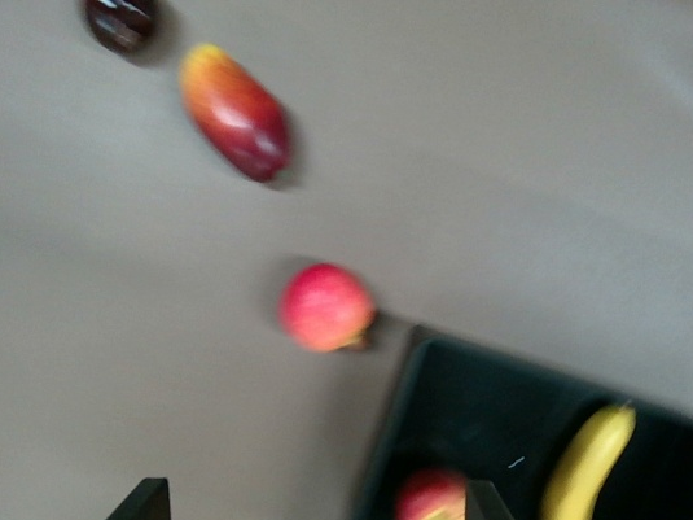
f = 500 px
<question>With the banana as the goal, is the required motion of the apple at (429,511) to the left or to the right in the image?</question>
<answer>Right.</answer>
<question>In the camera view, which horizontal direction from the black tray at (487,414) is the gripper in?</question>
<answer>Left.</answer>
<question>In the displayed image, does the black tray at (487,414) lie down or up relative to the apple?</question>
<answer>Up.</answer>
